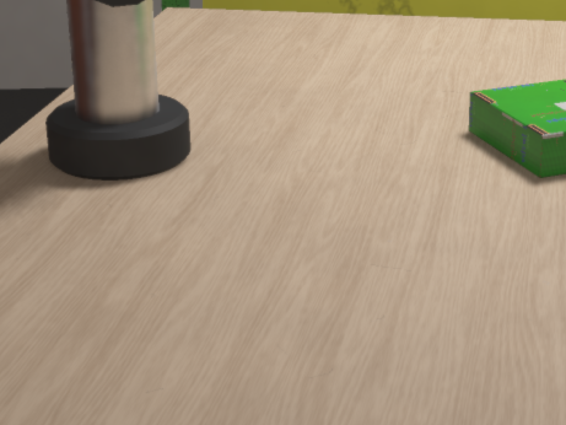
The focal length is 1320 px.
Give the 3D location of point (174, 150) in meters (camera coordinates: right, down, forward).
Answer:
(-0.076, -0.044, 0.931)

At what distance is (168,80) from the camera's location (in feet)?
3.734

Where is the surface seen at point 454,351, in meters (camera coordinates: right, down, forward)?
(0.089, 0.072, 0.681)

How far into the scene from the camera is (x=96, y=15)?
35.14 inches

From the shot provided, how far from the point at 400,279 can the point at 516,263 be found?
0.072 metres

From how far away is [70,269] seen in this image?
0.785 meters

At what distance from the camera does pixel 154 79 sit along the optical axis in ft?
3.060

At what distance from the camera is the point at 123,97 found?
3.005 ft

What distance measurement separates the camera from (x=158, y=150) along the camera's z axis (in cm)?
91.9

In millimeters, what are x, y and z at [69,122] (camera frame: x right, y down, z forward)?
(-150, -63, 929)

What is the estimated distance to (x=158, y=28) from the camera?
1.300 metres

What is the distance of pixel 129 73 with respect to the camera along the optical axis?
91.2 cm

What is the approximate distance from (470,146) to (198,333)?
1.111ft

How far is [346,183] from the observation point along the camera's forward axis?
2.967 feet
